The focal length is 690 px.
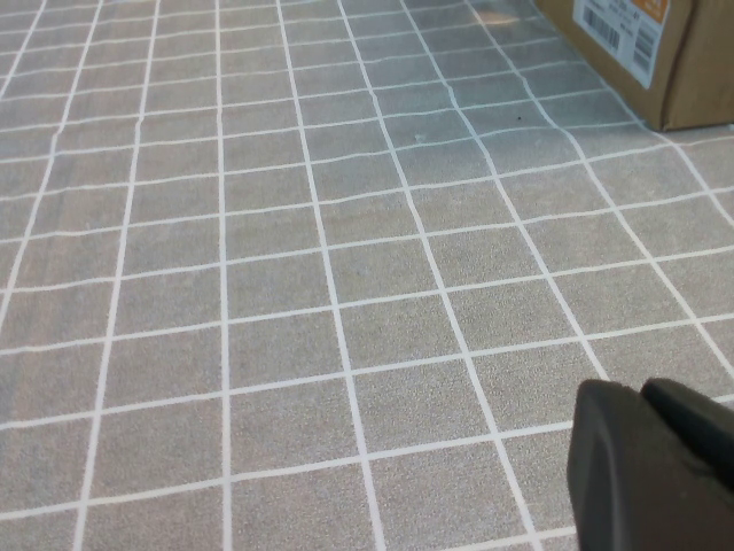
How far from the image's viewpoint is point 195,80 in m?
0.466

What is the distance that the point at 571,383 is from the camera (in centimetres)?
26.9

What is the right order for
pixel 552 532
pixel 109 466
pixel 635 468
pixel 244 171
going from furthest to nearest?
pixel 244 171
pixel 109 466
pixel 552 532
pixel 635 468

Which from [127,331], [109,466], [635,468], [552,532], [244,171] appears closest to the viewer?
[635,468]

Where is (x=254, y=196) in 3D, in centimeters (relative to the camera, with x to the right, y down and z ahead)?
(-5.8, -5.0, 36.8)

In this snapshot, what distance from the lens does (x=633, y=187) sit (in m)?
0.358

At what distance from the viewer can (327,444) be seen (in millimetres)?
253

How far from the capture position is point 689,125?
0.393 m

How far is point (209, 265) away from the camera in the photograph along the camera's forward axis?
1.080 feet

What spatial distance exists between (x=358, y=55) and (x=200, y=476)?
13.15 inches

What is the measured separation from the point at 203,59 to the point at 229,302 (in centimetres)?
25.0

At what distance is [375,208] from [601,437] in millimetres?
274

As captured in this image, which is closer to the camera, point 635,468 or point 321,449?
point 635,468

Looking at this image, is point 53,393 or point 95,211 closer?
point 53,393

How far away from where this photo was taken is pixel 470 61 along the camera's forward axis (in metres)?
0.471

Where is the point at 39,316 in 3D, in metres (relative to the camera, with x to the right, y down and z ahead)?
(-0.143, 0.011, 0.309)

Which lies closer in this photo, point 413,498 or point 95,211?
point 413,498

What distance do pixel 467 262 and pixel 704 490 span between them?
0.810ft

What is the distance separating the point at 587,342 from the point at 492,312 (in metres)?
0.040

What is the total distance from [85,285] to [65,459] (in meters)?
0.096

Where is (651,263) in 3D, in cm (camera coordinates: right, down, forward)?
(13.0, -1.2, 31.6)

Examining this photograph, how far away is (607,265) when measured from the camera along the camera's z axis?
1.039ft

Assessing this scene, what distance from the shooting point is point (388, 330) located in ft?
0.964
